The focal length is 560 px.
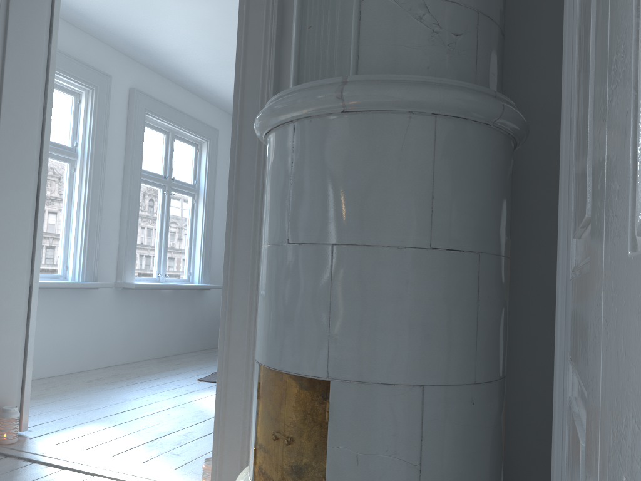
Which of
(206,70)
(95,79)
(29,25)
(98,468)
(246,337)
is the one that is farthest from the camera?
(206,70)

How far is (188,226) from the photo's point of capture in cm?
613

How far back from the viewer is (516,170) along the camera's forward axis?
5.82 feet

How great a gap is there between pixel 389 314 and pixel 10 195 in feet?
7.36

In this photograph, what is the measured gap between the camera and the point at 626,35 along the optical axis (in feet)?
1.03

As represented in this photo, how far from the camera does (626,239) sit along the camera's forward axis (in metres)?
0.29

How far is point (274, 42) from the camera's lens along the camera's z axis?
2066 millimetres

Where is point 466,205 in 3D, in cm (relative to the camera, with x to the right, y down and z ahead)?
(35, -11, 132)

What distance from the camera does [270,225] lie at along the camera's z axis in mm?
1473

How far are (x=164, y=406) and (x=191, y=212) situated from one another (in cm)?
296

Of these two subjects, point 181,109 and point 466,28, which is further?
point 181,109

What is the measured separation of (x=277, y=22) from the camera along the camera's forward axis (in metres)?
2.07

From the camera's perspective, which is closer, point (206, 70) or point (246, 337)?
point (246, 337)

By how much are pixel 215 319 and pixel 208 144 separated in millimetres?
2016

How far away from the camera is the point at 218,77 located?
5507 mm

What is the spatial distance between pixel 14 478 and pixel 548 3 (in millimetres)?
2645

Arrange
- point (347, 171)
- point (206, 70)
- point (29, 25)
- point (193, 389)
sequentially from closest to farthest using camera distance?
point (347, 171) < point (29, 25) < point (193, 389) < point (206, 70)

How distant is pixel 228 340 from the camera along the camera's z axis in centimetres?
206

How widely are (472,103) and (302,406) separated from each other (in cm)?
82

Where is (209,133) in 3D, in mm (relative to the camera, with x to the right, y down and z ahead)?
(-1244, -1309, 6216)

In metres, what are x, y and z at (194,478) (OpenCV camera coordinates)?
(-0.53, 0.95, 2.32)

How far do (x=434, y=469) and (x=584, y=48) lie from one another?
3.11 feet

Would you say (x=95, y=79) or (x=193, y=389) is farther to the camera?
(x=95, y=79)
